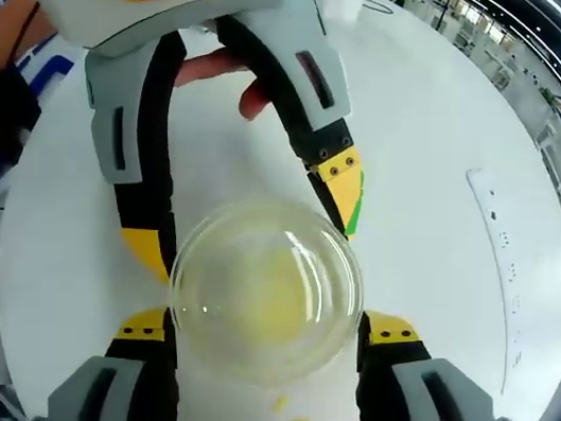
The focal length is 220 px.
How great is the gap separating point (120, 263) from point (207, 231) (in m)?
0.072

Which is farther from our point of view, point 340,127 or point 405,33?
point 405,33

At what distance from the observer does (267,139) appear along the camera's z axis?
0.175 m

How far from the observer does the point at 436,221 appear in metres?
0.161

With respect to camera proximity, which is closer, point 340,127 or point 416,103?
point 340,127

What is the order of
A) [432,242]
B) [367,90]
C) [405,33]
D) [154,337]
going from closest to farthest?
[154,337] → [432,242] → [367,90] → [405,33]

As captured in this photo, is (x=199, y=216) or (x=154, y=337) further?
(x=199, y=216)

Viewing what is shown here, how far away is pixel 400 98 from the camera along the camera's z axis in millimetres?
227

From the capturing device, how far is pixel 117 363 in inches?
1.88

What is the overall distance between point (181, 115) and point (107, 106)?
13.4cm

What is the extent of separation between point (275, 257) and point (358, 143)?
128 millimetres

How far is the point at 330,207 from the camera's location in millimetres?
111

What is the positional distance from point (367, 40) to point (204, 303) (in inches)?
17.68

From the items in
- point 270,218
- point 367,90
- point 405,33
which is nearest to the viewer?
point 270,218

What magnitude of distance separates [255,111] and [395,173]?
0.131m

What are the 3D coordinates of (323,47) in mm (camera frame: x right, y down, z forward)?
(17, -62, 68)

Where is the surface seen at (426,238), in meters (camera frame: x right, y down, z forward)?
(0.119, 0.023, 0.154)

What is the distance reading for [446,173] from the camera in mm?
185

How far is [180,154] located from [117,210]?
68 mm

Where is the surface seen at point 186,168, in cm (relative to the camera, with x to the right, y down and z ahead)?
(-7.1, -3.2, 15.8)

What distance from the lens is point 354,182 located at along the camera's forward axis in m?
0.103

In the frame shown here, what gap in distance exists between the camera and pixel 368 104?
0.210 meters

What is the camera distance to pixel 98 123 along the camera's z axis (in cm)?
6.1
